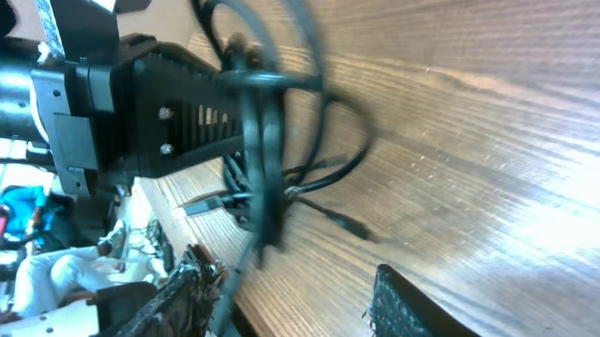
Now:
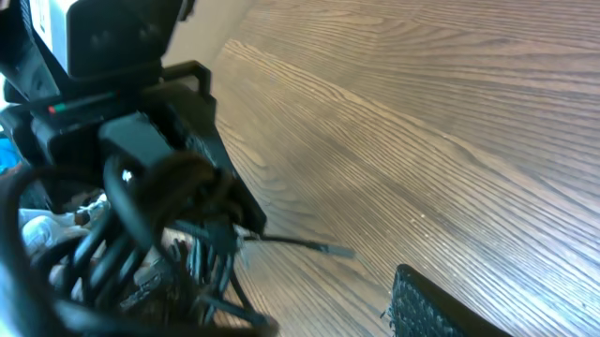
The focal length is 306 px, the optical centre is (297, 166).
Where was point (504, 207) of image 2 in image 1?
[505, 125]
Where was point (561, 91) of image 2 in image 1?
out of view
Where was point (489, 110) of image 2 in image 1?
[468, 29]
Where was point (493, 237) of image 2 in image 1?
[500, 159]
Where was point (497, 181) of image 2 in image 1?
[491, 100]
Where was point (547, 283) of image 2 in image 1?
[565, 192]
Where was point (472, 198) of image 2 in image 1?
[470, 125]
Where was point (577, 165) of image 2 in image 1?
[574, 59]
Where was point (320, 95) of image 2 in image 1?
[293, 65]
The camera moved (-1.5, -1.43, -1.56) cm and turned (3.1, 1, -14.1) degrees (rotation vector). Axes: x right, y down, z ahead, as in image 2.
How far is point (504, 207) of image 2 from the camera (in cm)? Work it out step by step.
In image 1: (505, 125)
Lens distortion: small
Without the rotation = (505, 125) rotated by (-3.1, -1, 14.1) degrees = (499, 192)
Disparity in y = 192 − 207 = -15 px
Pixels from centre = 192 − 166 = 26 px
Depth = (focal length × move down − pixels from centre × move ahead) ÷ disparity = (306 × (-1.43) − 26 × (-1.56)) ÷ (-15) = (-437.58 − (-40.56)) ÷ (-15) = -397.02 ÷ (-15) = 26.5 cm
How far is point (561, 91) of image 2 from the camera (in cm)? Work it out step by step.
In image 1: out of view, so can't triangulate
Estimated depth ≈ 26.8 cm
